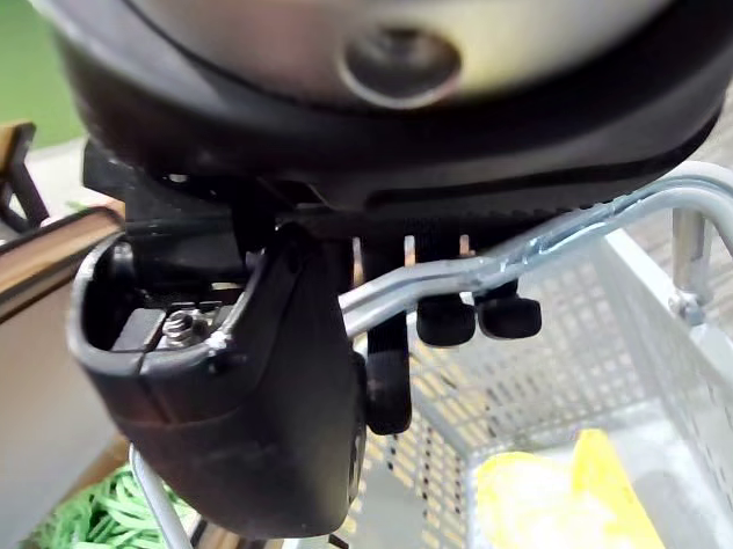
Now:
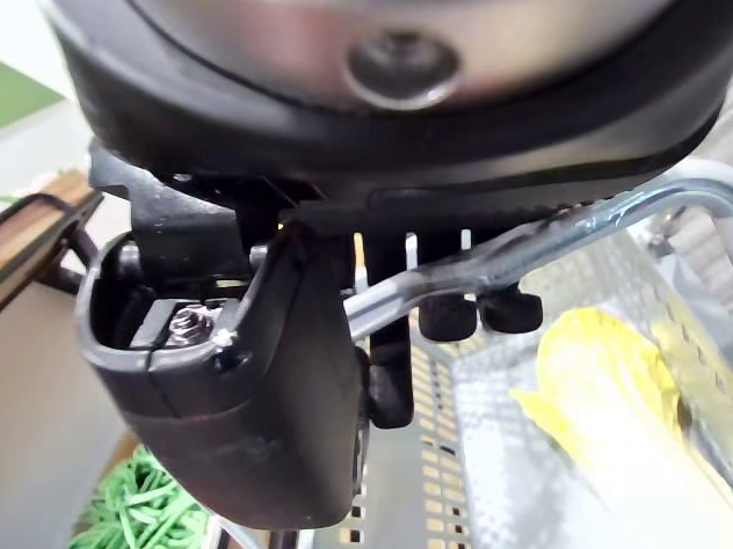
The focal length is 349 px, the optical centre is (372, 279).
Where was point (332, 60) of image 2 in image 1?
moved
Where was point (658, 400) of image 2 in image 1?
out of view
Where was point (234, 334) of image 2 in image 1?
moved
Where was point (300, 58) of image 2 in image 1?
moved
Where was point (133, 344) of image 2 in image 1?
on the gripper
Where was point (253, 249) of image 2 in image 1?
moved
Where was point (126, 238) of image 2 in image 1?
on the gripper
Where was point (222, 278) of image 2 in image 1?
moved
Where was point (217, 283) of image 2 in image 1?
moved
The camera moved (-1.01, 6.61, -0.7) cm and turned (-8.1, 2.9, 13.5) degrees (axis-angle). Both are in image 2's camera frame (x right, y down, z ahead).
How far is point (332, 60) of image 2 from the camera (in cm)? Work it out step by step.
Same point in image 1: it moved, so can't triangulate
Depth by eye: about 4.2 cm
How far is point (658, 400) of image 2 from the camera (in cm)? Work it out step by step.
Same point in image 1: out of view, so can't triangulate
Depth by eye: about 23.7 cm
